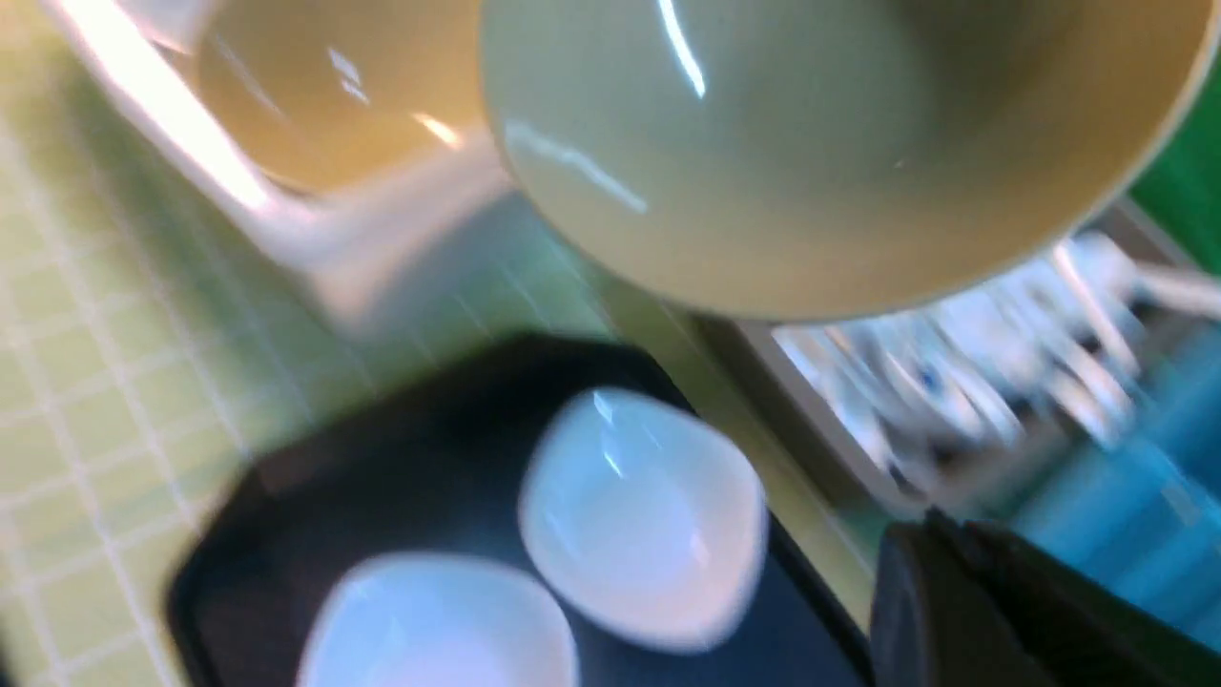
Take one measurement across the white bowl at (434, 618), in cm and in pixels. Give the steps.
Physical size ≈ 12.1 cm
Opposite edges: (317, 620), (566, 620)
Size in the image = 566 - 317 = 249 px
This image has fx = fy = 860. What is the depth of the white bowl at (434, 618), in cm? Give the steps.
Distance from the camera = focal length · physical size / size in the image = 860 · 12.1 / 249 = 41.8 cm
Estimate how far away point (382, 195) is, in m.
0.414
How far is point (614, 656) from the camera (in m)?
0.460
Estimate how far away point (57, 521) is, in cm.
45.2
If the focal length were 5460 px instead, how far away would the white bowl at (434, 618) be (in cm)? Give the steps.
Distance from the camera = focal length · physical size / size in the image = 5460 · 12.1 / 249 = 265.3 cm
